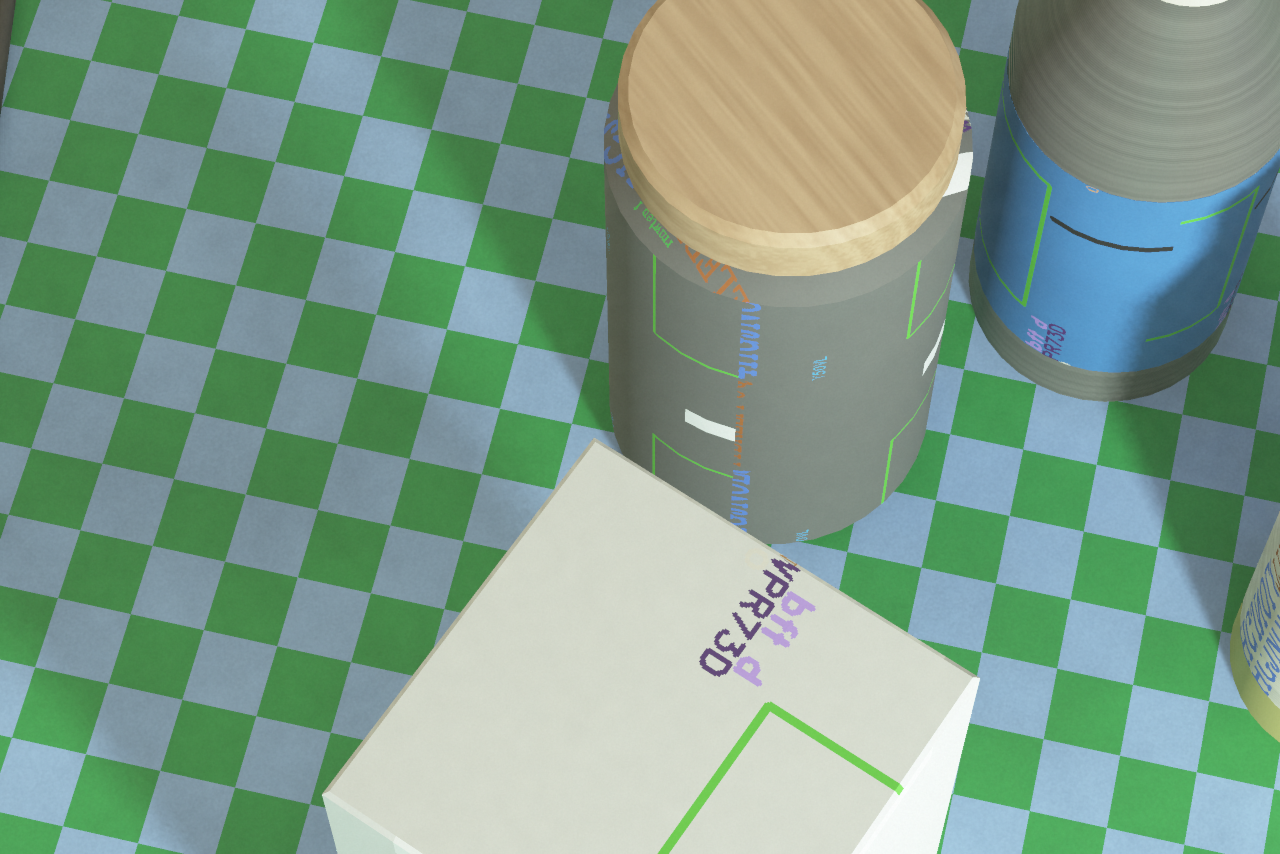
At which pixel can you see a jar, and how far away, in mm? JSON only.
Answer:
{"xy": [782, 251], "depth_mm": 620}

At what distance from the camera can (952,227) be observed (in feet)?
2.11

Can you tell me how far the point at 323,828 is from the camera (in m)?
0.71

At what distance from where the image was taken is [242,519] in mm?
745

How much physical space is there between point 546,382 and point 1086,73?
160 mm

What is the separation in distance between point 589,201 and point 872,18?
0.15m

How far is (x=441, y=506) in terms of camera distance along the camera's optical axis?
0.75 m

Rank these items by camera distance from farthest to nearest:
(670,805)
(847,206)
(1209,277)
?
(1209,277) → (847,206) → (670,805)

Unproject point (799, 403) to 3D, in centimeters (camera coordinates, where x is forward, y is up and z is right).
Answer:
(67.2, 0.5, 3.2)

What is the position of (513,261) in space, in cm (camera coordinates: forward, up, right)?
(77.2, 3.8, -2.9)

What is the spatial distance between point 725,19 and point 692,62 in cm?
1.1

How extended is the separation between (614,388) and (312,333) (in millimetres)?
80

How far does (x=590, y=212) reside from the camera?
0.78 meters

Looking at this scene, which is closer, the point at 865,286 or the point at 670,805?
the point at 670,805

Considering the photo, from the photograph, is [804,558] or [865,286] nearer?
[865,286]

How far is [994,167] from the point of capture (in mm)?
714

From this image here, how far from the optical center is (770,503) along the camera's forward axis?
71.6 cm

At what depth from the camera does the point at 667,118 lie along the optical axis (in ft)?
2.06
